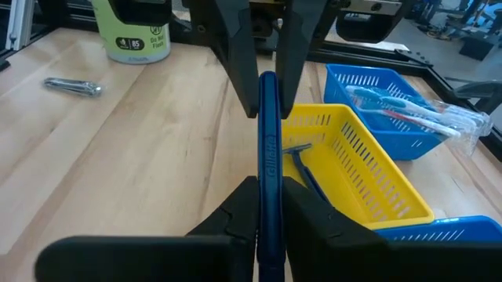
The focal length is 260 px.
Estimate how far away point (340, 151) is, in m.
0.294
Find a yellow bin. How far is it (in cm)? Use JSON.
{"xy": [370, 192], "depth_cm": 24.7}
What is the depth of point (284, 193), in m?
0.091
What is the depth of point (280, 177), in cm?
10.2
